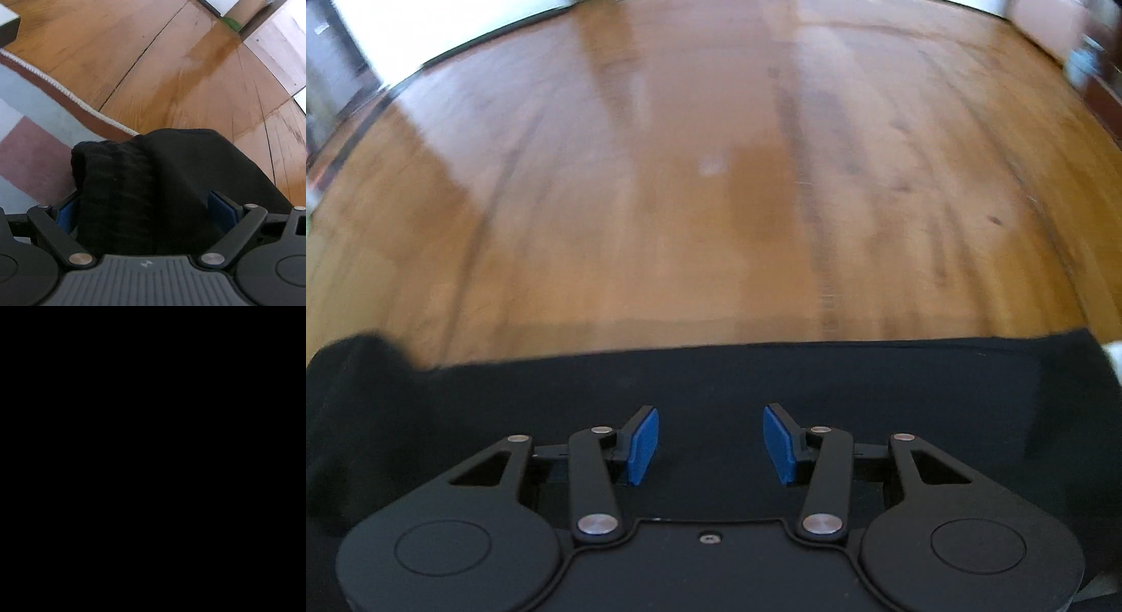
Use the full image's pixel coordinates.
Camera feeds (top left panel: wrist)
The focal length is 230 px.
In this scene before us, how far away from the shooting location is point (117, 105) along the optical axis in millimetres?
254

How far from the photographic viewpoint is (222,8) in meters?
0.976

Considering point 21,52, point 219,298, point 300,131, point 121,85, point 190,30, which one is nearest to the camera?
point 219,298

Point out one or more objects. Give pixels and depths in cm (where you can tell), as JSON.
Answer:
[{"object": "black garment", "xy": [173, 172]}, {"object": "wooden floor", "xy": [143, 45], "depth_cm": 36.1}]

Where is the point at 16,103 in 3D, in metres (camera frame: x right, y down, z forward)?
(-0.123, -0.044, 0.173)

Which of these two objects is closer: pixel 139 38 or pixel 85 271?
pixel 85 271

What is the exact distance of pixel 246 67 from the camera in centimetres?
73.8

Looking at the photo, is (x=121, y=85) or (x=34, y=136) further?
(x=121, y=85)

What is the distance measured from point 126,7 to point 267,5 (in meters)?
0.985

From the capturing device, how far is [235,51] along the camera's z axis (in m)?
0.768

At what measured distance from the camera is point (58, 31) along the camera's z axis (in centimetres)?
25.7

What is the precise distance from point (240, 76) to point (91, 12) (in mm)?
473

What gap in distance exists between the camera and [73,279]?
5.2 cm

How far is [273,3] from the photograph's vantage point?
89.5cm

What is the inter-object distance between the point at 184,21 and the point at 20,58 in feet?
1.755

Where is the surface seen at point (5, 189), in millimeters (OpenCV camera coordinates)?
(-109, 28, 140)

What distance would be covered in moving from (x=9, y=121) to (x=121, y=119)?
0.402 ft

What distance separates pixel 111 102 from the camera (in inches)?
9.85
